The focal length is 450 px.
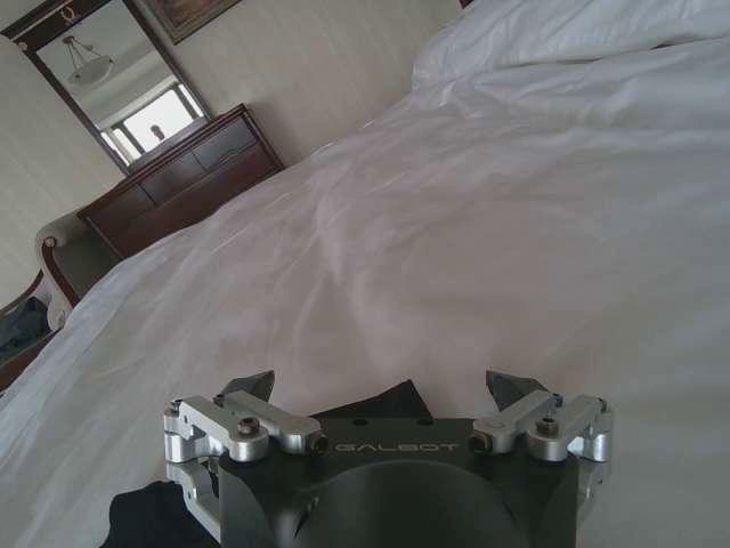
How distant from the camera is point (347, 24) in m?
2.89

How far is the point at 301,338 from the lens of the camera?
0.34 metres

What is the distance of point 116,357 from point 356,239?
34.7 cm

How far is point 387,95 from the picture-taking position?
308.5cm

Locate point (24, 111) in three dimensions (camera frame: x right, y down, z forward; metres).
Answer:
(-2.077, -1.032, 2.737)

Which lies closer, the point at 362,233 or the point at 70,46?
the point at 362,233

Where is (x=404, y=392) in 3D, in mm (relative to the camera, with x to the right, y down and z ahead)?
(24, 61, 240)

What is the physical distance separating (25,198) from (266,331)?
334.6 cm

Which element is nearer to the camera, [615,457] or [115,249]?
[615,457]

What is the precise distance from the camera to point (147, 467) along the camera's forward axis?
302 millimetres

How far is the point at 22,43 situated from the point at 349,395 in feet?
10.99

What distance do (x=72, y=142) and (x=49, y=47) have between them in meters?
0.54

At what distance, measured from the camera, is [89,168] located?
291.2cm

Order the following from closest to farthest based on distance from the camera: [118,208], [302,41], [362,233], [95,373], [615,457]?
[615,457], [362,233], [95,373], [118,208], [302,41]

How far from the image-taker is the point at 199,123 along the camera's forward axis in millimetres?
2901

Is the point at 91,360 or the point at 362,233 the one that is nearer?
the point at 362,233

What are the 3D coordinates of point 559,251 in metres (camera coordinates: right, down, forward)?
(0.120, -0.016, 0.268)

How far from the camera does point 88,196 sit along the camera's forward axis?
2967mm

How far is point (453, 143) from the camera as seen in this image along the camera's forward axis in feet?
1.71

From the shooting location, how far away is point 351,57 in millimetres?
2968

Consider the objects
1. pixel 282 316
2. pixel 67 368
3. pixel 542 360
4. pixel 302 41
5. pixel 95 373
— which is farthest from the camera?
pixel 302 41

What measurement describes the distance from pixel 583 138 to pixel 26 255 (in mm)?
3623

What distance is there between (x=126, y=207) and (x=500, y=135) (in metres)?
2.61
